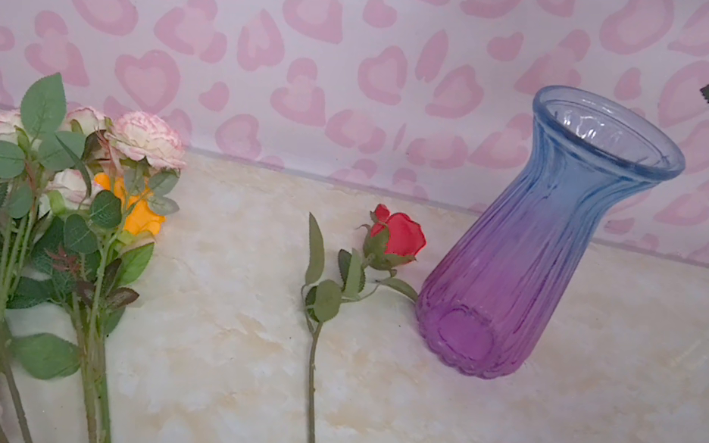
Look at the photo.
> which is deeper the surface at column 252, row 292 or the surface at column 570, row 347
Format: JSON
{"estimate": "surface at column 570, row 347"}
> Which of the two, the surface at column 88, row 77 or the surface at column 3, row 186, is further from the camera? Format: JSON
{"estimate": "surface at column 88, row 77"}
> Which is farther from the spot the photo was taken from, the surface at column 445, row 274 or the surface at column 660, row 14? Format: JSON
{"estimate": "surface at column 660, row 14"}
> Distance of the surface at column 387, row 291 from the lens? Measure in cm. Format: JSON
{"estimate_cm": 51.4}
